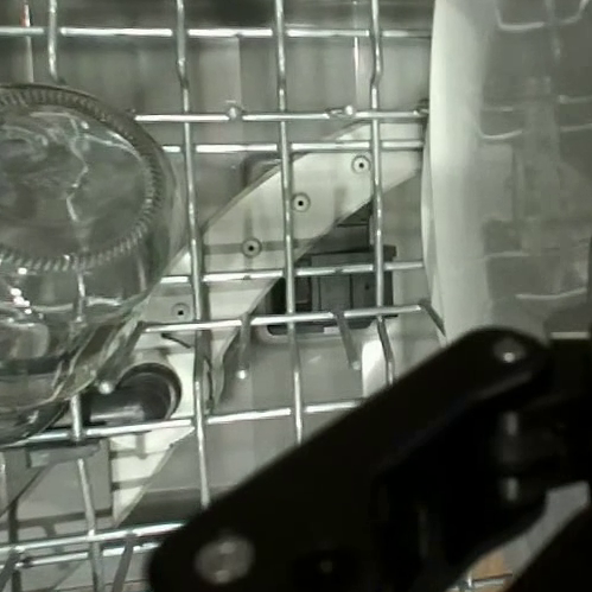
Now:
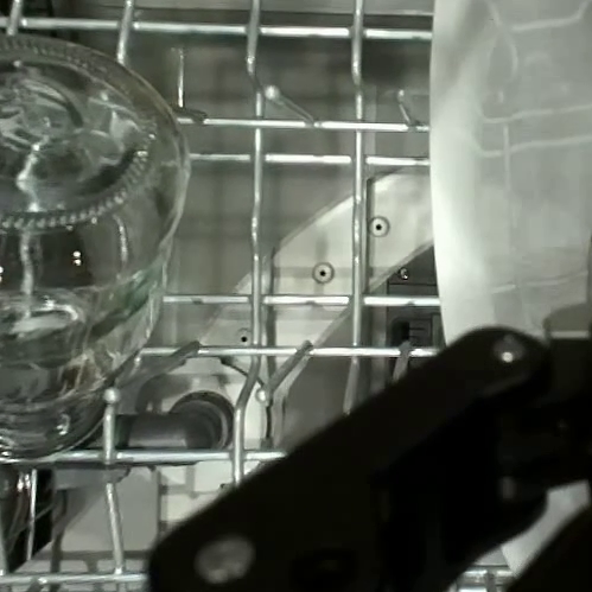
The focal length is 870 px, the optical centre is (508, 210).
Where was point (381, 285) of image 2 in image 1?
[304, 254]
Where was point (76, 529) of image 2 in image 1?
[31, 499]
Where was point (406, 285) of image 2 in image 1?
[328, 254]
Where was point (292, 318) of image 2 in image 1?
[223, 290]
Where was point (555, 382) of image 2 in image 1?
on the gripper
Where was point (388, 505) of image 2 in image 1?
on the gripper
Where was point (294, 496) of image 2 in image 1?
on the gripper
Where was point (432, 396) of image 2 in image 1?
on the gripper
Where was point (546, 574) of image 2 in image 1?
on the gripper
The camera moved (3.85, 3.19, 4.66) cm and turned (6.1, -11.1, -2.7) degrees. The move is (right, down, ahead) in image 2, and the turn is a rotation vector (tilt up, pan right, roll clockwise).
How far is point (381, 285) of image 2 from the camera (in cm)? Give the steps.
In image 1: (304, 254)
Lens distortion: small
With the camera's turn undone = (304, 254) rotated by (-6.1, 11.1, 2.7) degrees = (471, 340)
Disparity in x = 471 - 381 = 90 px
Pixels from centre = 471 - 508 = -37 px
Depth = (focal length * move right - pixels from centre * move ahead) / disparity = (870 * 3.85 - (-37) * 4.66) / 90 = (3349.5 - (-172.42)) / 90 = 3521.92 / 90 = 39.1 cm
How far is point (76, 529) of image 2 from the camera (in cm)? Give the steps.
In image 1: (31, 499)
Lens distortion: small
With the camera's turn undone = (31, 499) rotated by (-6.1, 11.1, 2.7) degrees = (204, 558)
Disparity in x = 204 - 76 = 128 px
Pixels from centre = 204 - 508 = -304 px
Depth = (focal length * move right - pixels from centre * move ahead) / disparity = (870 * 3.85 - (-304) * 4.66) / 128 = (3349.5 - (-1416.64)) / 128 = 4766.14 / 128 = 37.2 cm
